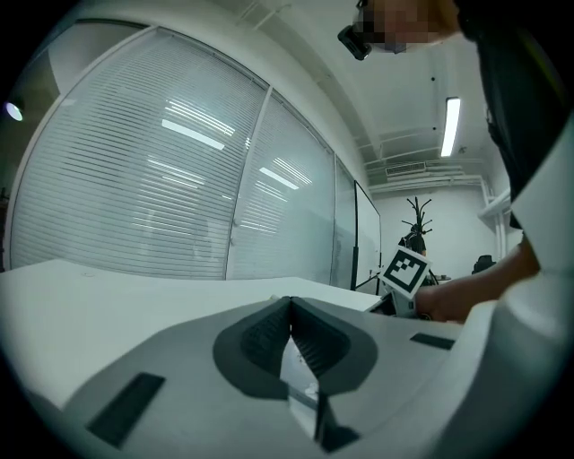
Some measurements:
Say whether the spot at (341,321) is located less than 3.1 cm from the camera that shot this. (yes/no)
no
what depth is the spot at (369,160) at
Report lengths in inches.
Around 112.0 in.
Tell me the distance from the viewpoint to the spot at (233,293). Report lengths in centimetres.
42.9 cm or so.
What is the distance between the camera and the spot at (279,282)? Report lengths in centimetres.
The spot at (279,282) sits about 67.7 cm away.
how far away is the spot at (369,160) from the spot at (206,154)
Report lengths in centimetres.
Just about 362.5 cm.
